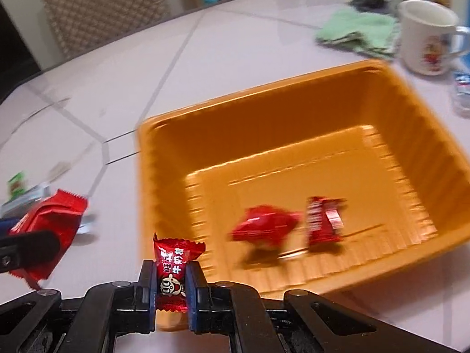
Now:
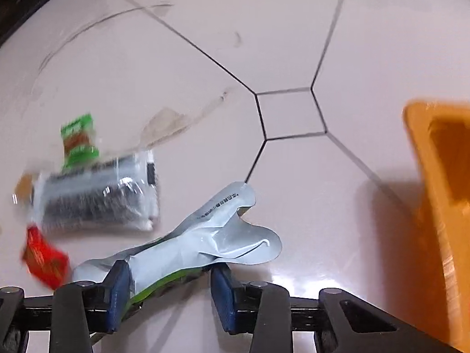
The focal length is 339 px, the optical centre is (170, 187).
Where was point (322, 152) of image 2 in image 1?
[135, 162]
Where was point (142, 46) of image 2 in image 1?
[51, 129]
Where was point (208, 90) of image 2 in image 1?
[82, 146]
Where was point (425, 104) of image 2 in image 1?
[153, 117]
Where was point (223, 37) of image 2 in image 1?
[94, 113]
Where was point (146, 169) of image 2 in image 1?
[44, 189]
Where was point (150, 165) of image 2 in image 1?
[45, 187]
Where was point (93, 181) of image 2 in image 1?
[20, 200]
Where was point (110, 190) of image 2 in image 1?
[28, 202]
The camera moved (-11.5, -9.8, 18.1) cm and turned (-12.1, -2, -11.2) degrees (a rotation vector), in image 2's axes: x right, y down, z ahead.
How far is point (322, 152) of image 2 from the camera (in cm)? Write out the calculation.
In image 1: (135, 162)
Lens distortion: too large to triangulate
Depth ≈ 21.1 cm
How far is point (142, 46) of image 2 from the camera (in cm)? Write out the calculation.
In image 1: (51, 129)
Lens distortion: too large to triangulate
Depth ≈ 31.2 cm
